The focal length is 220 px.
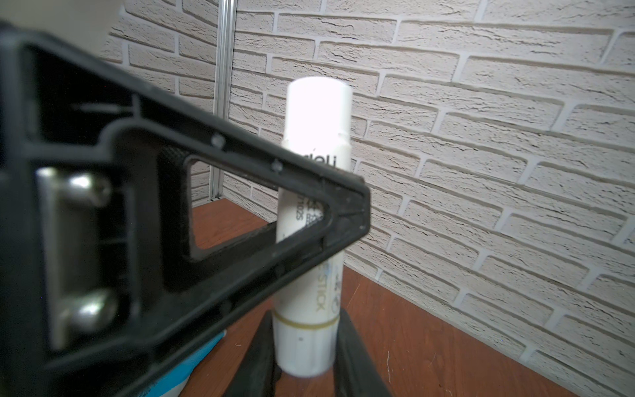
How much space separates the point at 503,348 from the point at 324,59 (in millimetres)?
727

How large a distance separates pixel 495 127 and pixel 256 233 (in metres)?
0.51

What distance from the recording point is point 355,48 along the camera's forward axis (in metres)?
0.51

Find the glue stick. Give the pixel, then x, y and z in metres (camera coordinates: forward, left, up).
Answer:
[318, 113], at (0.070, -0.004, 0.024)

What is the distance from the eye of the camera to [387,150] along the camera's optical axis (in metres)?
0.52

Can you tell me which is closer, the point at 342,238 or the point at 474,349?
the point at 342,238

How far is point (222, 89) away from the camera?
2.306ft

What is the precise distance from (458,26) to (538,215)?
1.174ft

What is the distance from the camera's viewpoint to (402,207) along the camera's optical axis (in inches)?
20.78

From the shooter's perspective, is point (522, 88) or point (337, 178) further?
point (522, 88)

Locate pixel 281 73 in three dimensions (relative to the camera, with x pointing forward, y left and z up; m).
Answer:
(0.617, 0.061, 0.309)

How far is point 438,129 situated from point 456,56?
0.413 feet

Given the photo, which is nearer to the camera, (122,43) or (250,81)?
(122,43)

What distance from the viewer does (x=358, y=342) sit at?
0.07m

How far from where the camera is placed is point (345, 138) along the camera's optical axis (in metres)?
0.07

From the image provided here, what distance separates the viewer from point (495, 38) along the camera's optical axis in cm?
38.8

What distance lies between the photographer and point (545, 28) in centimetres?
35.7

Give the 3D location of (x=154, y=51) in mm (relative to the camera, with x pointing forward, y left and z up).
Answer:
(532, 356, 318)
